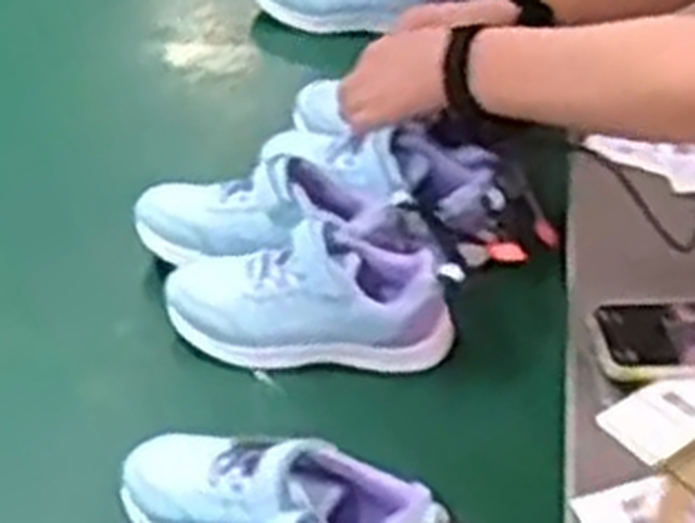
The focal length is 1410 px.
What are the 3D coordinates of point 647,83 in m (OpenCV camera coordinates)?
(0.185, -0.110, 0.867)

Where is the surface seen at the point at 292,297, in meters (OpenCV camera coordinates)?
(-0.034, 0.022, 0.889)

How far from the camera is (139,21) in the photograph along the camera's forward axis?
4.787ft

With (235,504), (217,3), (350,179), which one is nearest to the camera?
(235,504)

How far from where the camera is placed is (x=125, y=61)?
4.612 ft

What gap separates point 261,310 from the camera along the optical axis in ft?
2.915

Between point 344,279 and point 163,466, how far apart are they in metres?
0.170

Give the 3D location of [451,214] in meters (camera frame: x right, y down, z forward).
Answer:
(0.070, -0.032, 0.957)

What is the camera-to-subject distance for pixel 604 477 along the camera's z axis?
2.662 ft

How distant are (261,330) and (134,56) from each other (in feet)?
1.961

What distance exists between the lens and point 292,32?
122.0 centimetres

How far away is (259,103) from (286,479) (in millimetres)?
559

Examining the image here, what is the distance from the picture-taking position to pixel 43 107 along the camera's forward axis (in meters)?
1.318

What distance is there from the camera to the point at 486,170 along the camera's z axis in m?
0.983

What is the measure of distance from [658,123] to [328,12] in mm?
402

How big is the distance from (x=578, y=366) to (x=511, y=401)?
2.37 inches

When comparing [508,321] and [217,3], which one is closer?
[508,321]

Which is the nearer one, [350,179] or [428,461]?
[428,461]

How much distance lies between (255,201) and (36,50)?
1.733ft

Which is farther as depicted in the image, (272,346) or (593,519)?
(272,346)

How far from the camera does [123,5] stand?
1477mm

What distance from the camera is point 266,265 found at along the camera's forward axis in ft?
2.986

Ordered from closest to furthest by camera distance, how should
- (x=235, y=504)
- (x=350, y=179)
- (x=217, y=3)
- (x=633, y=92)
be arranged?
(x=235, y=504) → (x=633, y=92) → (x=350, y=179) → (x=217, y=3)
